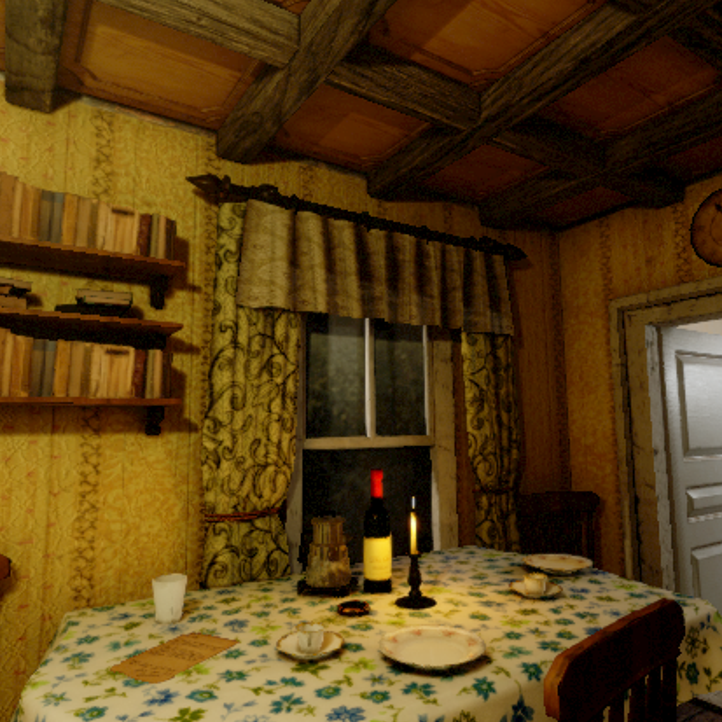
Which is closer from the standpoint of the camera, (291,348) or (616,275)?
(291,348)

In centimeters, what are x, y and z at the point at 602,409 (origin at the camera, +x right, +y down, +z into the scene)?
(157, 32, 360)

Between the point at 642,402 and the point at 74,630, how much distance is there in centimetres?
311

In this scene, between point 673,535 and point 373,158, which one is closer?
point 373,158

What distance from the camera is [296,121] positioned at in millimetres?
2595

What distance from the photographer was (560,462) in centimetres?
373

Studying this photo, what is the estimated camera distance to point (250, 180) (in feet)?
9.03

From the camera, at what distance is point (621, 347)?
3.47m

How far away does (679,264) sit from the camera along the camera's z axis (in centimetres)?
322

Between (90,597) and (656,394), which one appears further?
(656,394)

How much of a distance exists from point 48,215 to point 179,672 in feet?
5.24

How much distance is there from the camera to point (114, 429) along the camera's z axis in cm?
231

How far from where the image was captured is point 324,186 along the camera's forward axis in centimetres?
297

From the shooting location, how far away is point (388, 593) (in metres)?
2.17

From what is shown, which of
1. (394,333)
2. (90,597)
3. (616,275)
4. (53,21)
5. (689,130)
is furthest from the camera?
(616,275)

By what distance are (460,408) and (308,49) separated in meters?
2.08

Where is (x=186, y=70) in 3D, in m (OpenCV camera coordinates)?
(-0.69, -1.15, 2.23)

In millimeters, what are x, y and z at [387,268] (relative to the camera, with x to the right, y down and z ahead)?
(140, -480, 2892)

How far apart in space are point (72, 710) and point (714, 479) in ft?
12.2

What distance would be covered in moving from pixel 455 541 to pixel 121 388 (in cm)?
199

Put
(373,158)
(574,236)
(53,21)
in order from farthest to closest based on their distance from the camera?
(574,236)
(373,158)
(53,21)

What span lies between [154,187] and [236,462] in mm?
1263

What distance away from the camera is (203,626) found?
1.84 meters
